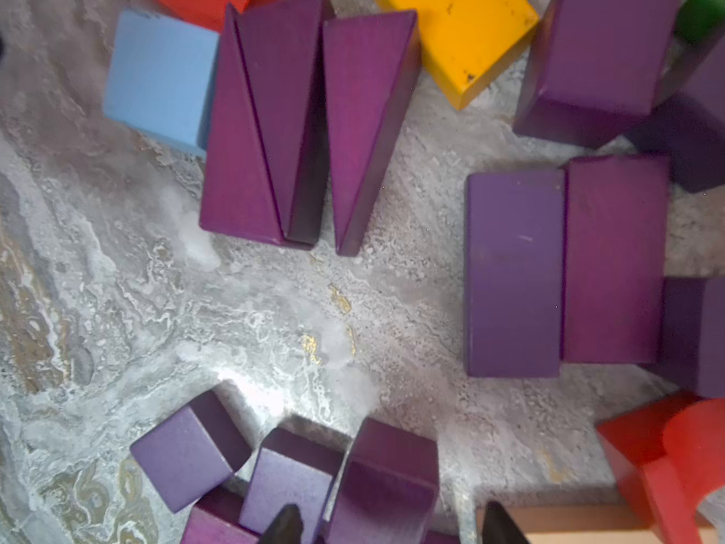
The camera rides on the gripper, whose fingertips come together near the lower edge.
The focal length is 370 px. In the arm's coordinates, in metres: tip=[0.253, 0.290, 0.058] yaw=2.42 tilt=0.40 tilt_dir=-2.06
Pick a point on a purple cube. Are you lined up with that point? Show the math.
Purple cube: at (190, 454)
Where the gripper would land: (393, 489)
Offset right in the picture ≈ -0.075 m
Offset up in the picture ≈ 0.001 m
Picture right, in the arm's axes = (cos(yaw), sin(yaw)) = (cos(2.42), sin(2.42)) = (-0.751, 0.661)
Picture up, in the arm's axes = (-sin(yaw), cos(yaw)) = (-0.661, -0.751)
Move = offset right * picture right + offset up * picture up = -0.075 * (-0.751, 0.661) + 0.001 * (-0.661, -0.751) = (0.056, -0.050) m
Target = tip + move = (0.253, 0.290) + (0.056, -0.050) = (0.309, 0.240) m
Distance to move = sqrt(0.056^2 + (-0.050)^2) = 0.075 m
Lined up (within 0.02 m)? 0.075 >= 0.02, so no
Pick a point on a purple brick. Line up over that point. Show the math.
Purple brick: at (515, 203)
Where the gripper would land: (393, 489)
Offset right in the picture ≈ 0.036 m
Offset up in the picture ≈ 0.081 m
Picture right, in the arm's axes = (cos(yaw), sin(yaw)) = (cos(2.42), sin(2.42)) = (-0.751, 0.661)
Picture up, in the arm's axes = (-sin(yaw), cos(yaw)) = (-0.661, -0.751)
Move = offset right * picture right + offset up * picture up = 0.036 * (-0.751, 0.661) + 0.081 * (-0.661, -0.751) = (-0.081, -0.037) m
Target = tip + move = (0.253, 0.290) + (-0.081, -0.037) = (0.172, 0.253) m
Distance to move = sqrt((-0.081)^2 + (-0.037)^2) = 0.089 m
Already lined up (within 0.02 m)? 0.089 >= 0.02, so no
